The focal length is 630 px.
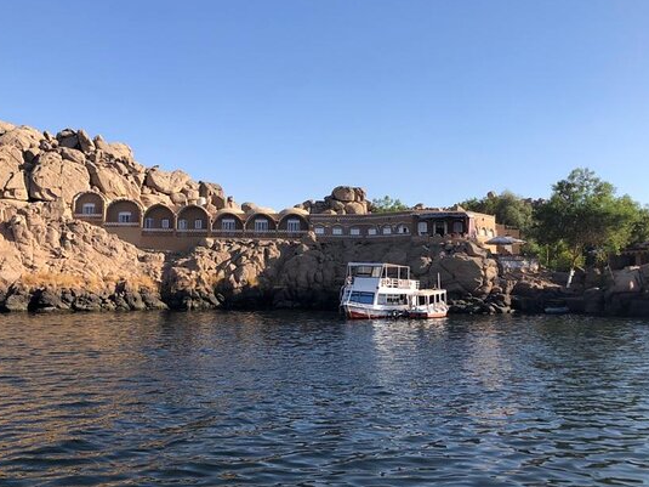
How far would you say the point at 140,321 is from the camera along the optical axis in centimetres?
5557

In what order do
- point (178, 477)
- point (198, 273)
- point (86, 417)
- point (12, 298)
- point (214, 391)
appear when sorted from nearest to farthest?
point (178, 477)
point (86, 417)
point (214, 391)
point (12, 298)
point (198, 273)

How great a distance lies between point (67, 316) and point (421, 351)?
36.1 metres

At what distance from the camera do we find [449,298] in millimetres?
72852

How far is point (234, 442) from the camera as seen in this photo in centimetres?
1824

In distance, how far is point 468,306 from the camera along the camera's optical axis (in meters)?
71.5

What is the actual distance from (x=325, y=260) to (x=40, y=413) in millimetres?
59333

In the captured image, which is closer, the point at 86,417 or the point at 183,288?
the point at 86,417

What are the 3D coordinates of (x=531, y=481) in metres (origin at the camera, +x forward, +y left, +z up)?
(15.39, -5.00, -5.74)

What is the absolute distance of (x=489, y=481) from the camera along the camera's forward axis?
50.2 feet

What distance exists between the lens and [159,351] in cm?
3637

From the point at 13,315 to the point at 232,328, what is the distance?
22911 millimetres

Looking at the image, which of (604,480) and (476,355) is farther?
(476,355)

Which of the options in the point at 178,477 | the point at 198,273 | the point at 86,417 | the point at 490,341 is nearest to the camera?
the point at 178,477

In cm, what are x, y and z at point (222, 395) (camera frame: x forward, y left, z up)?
(2471, 400, -595)

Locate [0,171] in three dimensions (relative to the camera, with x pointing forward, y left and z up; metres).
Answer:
(77.43, 40.16, 8.86)

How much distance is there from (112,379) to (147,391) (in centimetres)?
311

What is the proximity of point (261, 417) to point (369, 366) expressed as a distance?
12484 mm

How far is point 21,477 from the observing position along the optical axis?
14.8m

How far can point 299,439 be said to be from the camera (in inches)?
738

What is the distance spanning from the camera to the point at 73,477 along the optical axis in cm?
1489

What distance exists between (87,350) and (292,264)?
43279 millimetres

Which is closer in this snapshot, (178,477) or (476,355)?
(178,477)
